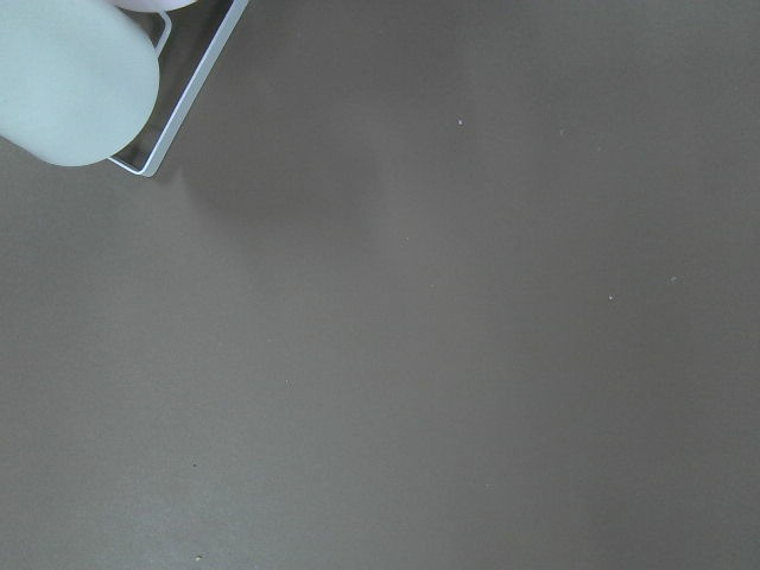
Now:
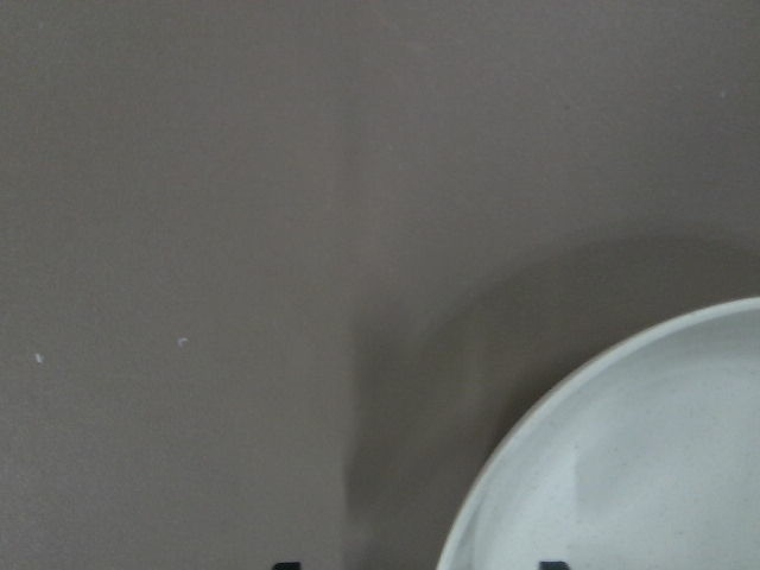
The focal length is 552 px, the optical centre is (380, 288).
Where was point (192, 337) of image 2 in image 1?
[682, 274]
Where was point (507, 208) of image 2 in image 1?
out of view
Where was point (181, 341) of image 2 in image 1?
[676, 277]
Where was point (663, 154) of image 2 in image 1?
out of view
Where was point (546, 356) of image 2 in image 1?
out of view
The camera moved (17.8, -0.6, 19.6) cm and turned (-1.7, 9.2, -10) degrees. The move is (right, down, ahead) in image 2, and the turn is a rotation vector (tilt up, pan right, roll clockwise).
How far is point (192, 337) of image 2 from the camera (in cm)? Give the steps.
Match in image 1: (682, 274)
Lens distortion: small
Without the rotation = (682, 274) rotated by (1.7, -9.2, 10) degrees = (575, 301)
Disparity in x = 575 - 192 = 383 px
Pixels from centre = 575 - 380 = 195 px
Depth = (focal length × move right - pixels from centre × move ahead) / disparity = (552 × 17.8 - 195 × 19.6) / 383 = (9825.6 - 3822) / 383 = 6003.6 / 383 = 15.7 cm
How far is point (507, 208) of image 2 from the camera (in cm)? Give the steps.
Match in image 1: out of view, so can't triangulate
Depth by eye ≈ 16.4 cm
